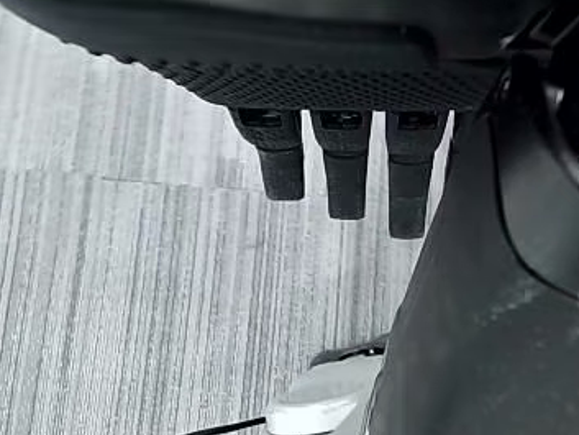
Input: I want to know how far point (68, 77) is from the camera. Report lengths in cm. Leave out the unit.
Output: 74.1
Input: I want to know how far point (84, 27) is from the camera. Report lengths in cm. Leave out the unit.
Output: 6.6
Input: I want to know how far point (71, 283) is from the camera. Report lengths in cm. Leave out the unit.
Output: 69.9
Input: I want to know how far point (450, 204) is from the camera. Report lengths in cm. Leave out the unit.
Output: 6.0
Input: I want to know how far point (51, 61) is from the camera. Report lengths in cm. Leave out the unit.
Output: 74.8
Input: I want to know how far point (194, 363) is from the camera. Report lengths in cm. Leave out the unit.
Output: 66.7
